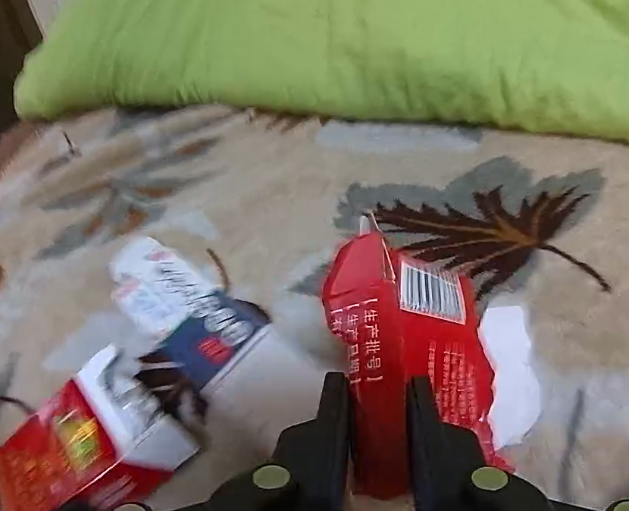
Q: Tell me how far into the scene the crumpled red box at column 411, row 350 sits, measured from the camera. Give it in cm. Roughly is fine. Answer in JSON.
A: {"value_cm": 12}
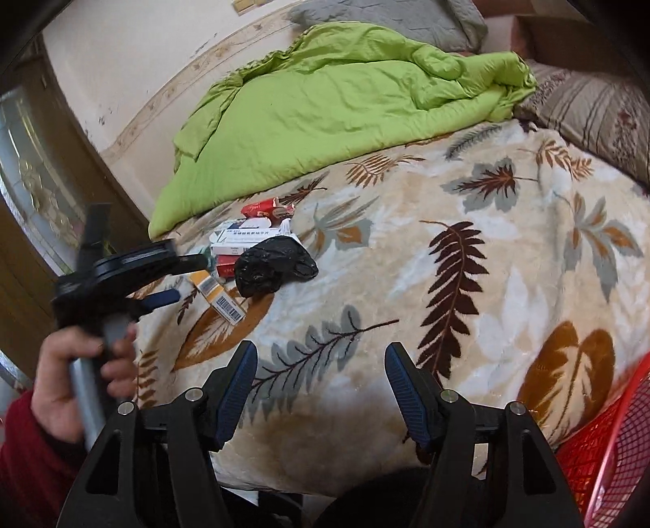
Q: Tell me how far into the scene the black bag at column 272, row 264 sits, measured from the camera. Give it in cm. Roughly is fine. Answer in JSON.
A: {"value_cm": 27}
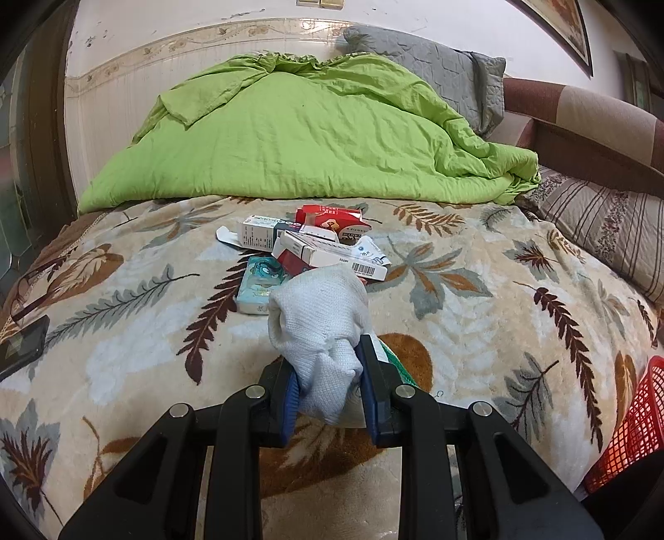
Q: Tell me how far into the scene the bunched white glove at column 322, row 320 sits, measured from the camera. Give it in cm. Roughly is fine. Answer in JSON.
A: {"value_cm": 9}
